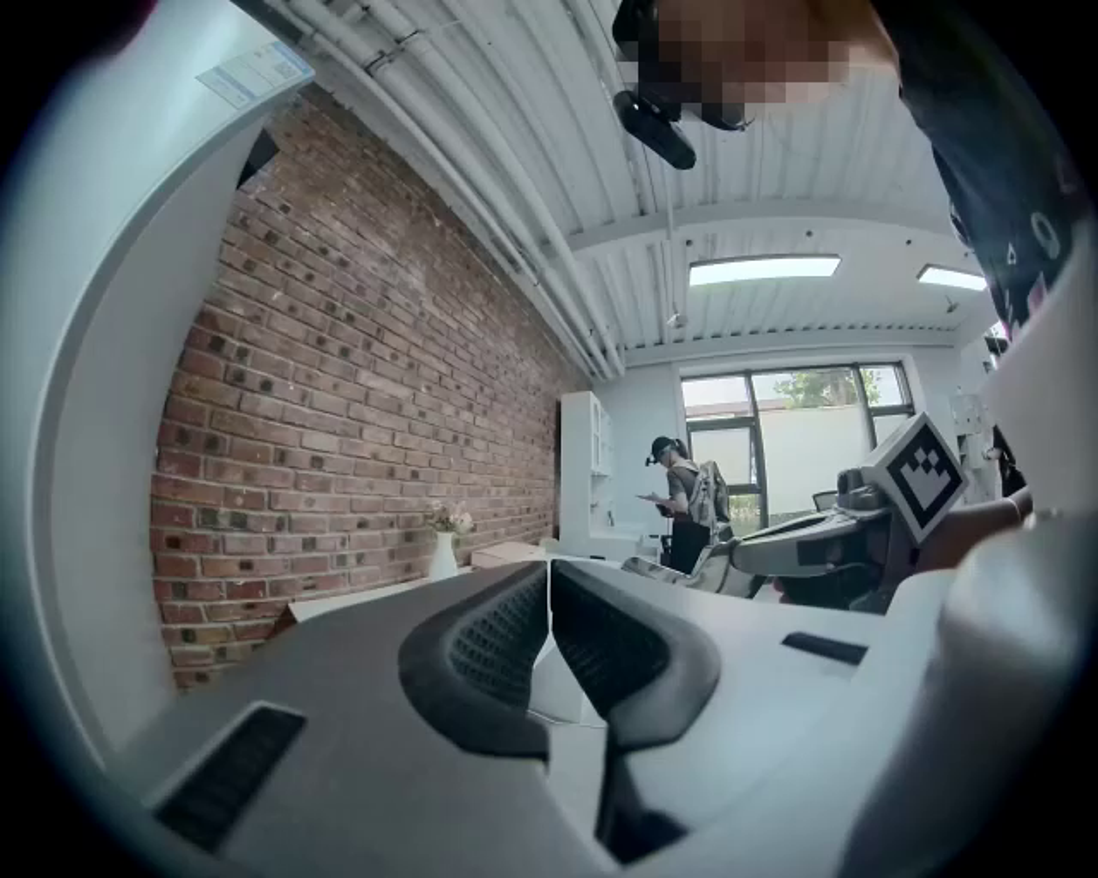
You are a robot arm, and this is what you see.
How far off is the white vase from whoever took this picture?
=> About 85.7cm
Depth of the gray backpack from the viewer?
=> About 149.8cm
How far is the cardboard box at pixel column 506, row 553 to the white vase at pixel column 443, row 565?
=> About 40.7cm
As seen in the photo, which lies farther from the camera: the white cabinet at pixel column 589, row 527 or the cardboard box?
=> The white cabinet
